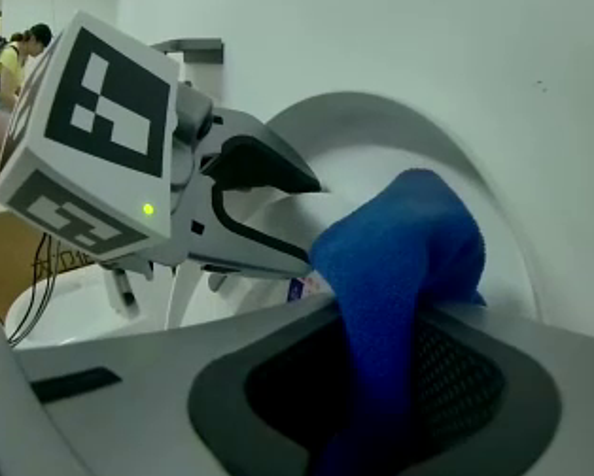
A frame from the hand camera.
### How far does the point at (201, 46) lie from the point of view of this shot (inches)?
18.9 inches

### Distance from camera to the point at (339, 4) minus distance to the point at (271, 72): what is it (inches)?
-5.7 inches

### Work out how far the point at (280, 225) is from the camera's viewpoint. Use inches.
10.5 inches

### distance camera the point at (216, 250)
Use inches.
7.0 inches

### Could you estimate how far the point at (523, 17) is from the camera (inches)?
4.6 inches

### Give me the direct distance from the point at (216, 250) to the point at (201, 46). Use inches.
19.5 inches

